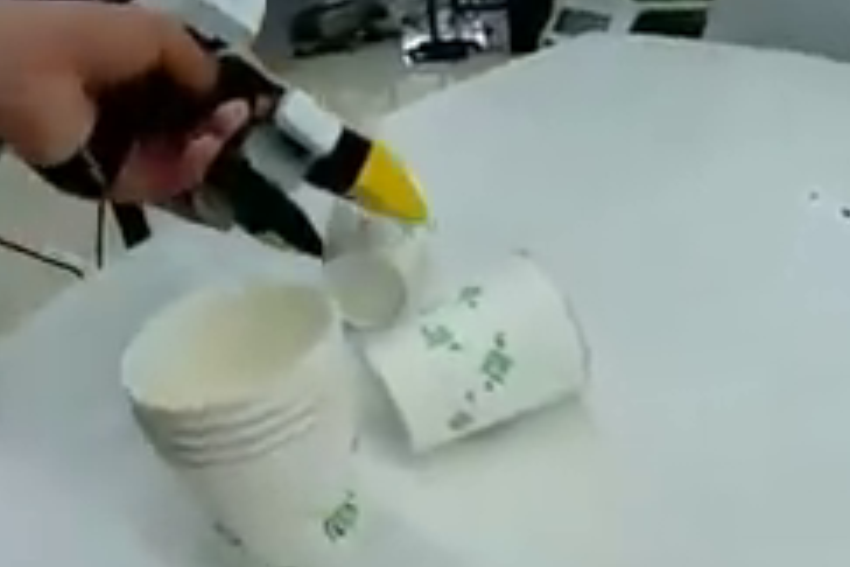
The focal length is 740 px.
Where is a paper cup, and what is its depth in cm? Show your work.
Location: (477, 362)
Endpoints: (392, 401), (570, 312)
Size in pixels = sqrt((570 - 392)^2 + (401 - 312)^2) = 199 px
True size: about 8.3 cm
Distance = focal length * true size / size in pixels = 740 * 8.3 / 199 = 30.9 cm
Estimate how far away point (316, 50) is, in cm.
475.5
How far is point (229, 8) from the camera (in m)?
0.283
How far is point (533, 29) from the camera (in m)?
3.748
